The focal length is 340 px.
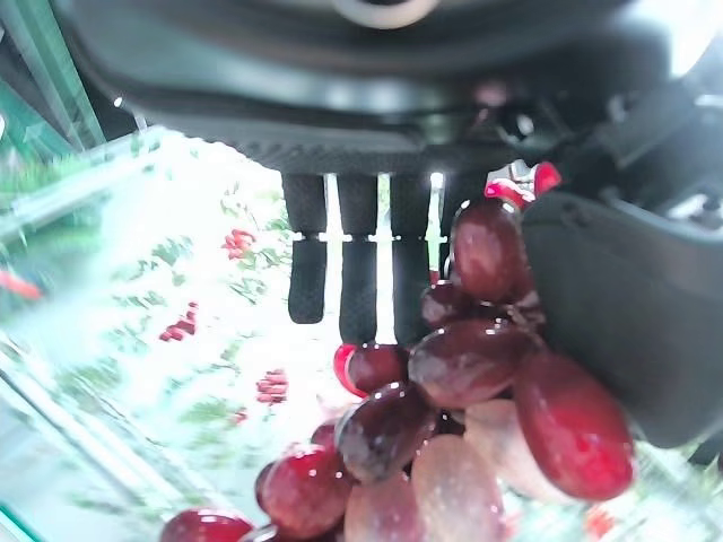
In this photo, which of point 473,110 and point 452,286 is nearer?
point 473,110

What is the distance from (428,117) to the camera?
6.4cm

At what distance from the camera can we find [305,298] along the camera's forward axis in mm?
151

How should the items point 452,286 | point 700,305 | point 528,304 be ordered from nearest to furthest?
1. point 700,305
2. point 528,304
3. point 452,286

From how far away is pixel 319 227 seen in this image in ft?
0.48

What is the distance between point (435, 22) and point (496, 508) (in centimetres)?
12.0

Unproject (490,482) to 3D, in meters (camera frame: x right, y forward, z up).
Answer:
(0.032, 0.098, -0.057)

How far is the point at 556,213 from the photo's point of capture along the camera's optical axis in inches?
2.51

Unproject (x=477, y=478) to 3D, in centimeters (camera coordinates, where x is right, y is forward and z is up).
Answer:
(2.9, 10.0, -5.7)

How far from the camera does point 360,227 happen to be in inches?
5.28

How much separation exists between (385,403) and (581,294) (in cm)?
7.8

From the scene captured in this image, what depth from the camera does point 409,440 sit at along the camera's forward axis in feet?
0.40

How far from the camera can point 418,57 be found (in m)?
0.06

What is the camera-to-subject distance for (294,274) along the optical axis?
0.15 metres

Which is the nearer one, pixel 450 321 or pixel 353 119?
pixel 353 119

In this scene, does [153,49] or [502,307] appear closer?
[153,49]

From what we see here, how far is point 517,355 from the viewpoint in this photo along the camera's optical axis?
7.2 centimetres

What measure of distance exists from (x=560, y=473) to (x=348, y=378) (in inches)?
3.23

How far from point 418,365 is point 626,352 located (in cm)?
4.8

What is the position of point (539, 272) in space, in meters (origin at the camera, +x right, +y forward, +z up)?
(0.033, 0.069, 0.002)

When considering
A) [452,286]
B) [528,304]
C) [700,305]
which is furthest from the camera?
[452,286]

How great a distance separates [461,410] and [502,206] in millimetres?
61

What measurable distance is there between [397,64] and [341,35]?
0.040ft
